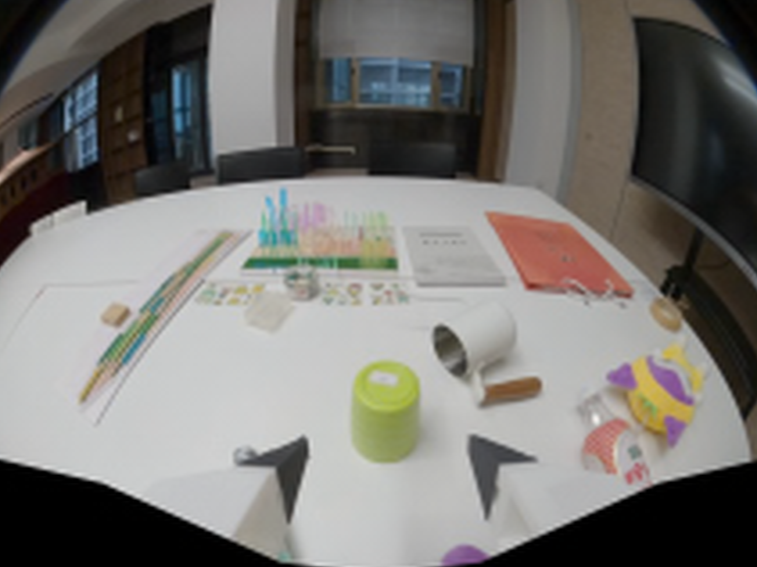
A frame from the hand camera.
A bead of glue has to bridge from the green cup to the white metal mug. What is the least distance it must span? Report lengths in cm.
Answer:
About 9.2 cm.
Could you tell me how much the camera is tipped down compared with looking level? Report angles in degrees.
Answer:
About 33 degrees.
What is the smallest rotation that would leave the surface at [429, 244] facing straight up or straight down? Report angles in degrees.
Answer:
About 1 degree.
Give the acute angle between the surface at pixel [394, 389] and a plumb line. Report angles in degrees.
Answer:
About 88 degrees.
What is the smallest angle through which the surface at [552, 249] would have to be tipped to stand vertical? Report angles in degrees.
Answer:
About 89 degrees.
